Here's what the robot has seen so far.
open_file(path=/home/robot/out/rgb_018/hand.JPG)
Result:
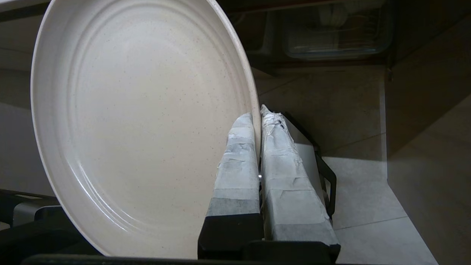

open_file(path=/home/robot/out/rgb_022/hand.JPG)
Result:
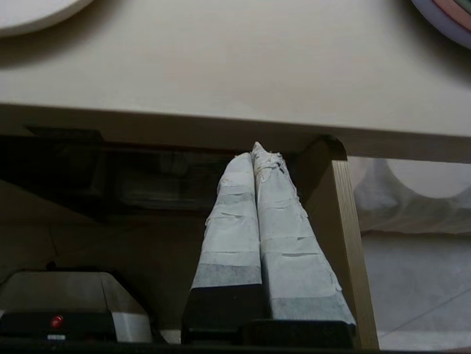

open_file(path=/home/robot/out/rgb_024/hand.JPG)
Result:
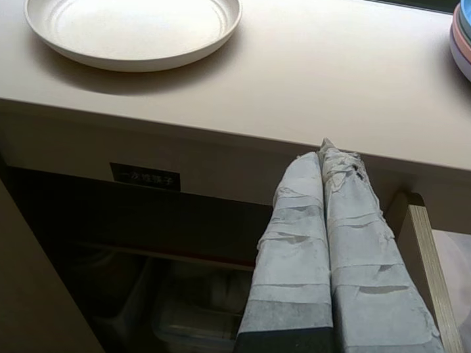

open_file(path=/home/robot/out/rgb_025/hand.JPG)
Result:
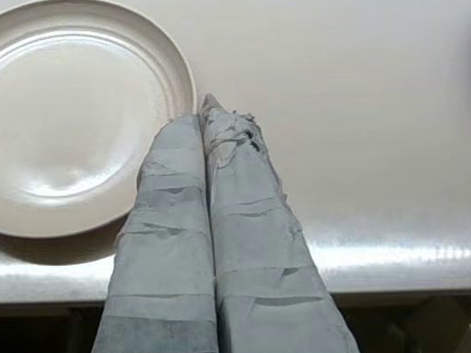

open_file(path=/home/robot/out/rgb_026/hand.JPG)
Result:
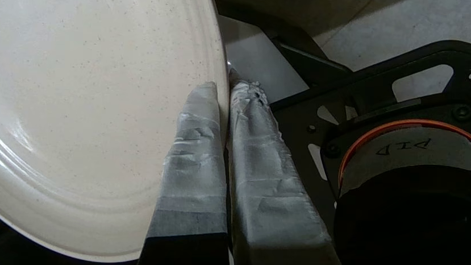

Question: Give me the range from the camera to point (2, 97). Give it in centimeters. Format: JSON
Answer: {"estimate_cm": 20.5}

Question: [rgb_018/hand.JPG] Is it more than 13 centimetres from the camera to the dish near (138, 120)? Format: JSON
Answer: {"estimate": true}

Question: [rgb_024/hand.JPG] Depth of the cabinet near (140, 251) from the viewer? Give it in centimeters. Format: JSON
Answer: {"estimate_cm": 74.5}

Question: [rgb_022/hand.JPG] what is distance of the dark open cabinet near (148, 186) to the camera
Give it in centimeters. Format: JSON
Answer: {"estimate_cm": 81.8}

